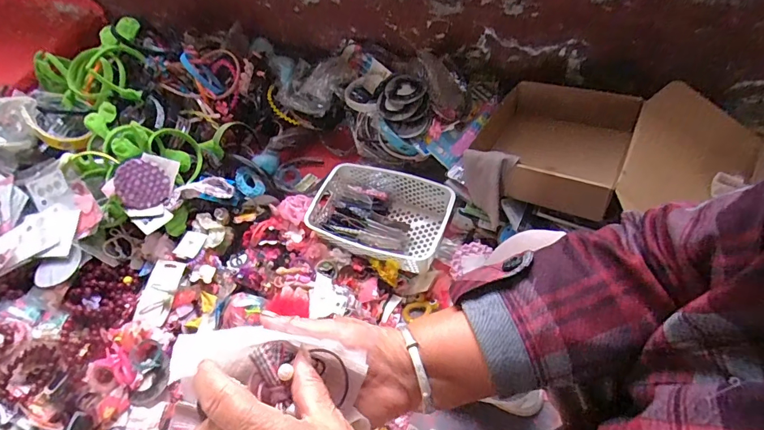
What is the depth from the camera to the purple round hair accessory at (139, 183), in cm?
85.0
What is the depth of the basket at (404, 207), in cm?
93.8
